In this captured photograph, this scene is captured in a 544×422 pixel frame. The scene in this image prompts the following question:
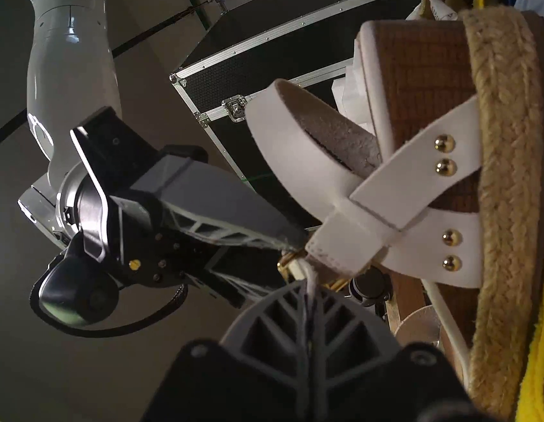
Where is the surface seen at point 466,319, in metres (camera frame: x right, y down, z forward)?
(0.077, 0.044, 0.113)

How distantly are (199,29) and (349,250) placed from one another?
3.319m

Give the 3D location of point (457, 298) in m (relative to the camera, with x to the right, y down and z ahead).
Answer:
(0.072, 0.035, 0.113)

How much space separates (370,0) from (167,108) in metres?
2.237

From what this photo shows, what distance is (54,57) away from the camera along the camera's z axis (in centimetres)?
26.0

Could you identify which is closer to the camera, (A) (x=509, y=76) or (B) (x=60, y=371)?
(A) (x=509, y=76)

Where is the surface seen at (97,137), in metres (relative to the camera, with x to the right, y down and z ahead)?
(-0.081, -0.034, 0.145)

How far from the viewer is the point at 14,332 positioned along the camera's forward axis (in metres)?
1.559

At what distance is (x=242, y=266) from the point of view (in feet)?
0.572

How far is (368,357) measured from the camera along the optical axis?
0.081 meters

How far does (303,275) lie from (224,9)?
3258 mm

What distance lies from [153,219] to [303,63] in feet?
3.640

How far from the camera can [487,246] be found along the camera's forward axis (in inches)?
3.68

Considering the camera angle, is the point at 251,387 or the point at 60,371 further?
the point at 60,371

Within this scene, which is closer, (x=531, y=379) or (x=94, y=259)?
(x=531, y=379)

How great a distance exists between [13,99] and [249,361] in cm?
187.9

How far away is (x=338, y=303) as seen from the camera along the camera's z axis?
0.103 metres

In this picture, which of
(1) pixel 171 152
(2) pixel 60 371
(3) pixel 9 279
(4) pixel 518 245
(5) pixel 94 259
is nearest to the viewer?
(4) pixel 518 245

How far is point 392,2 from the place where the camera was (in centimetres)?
90.2

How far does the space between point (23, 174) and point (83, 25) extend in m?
1.550

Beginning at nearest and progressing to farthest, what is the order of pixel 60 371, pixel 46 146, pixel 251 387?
pixel 251 387
pixel 46 146
pixel 60 371

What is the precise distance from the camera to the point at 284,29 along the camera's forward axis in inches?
40.45

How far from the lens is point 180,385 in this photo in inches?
2.59
